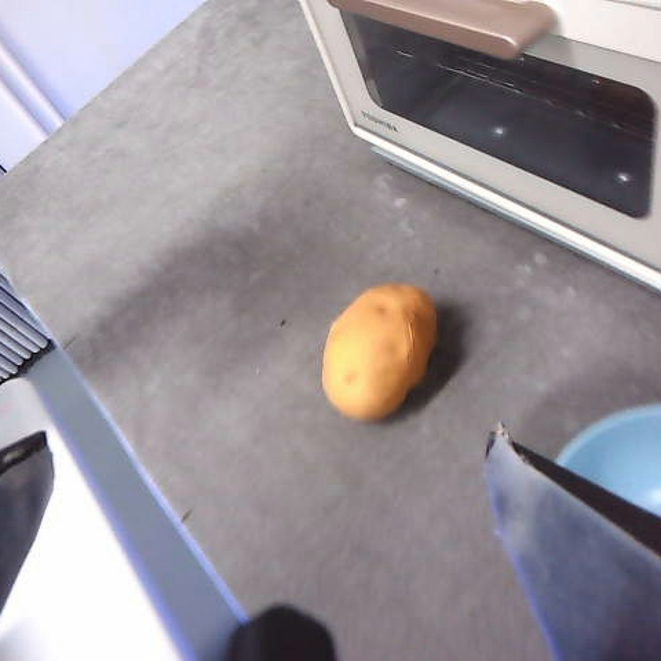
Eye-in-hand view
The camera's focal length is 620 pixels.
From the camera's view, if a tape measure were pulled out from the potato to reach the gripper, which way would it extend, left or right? left
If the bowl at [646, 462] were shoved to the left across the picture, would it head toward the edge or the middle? the middle
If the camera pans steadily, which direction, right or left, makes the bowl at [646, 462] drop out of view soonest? left
